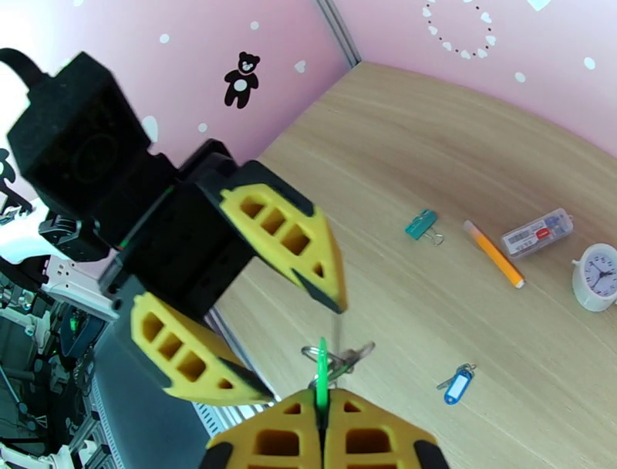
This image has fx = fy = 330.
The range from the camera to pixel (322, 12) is seventy-four centimetres.
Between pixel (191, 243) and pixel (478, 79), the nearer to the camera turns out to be pixel (191, 243).
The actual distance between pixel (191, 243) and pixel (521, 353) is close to forty-one centimetres.
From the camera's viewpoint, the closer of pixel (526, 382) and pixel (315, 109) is pixel (526, 382).
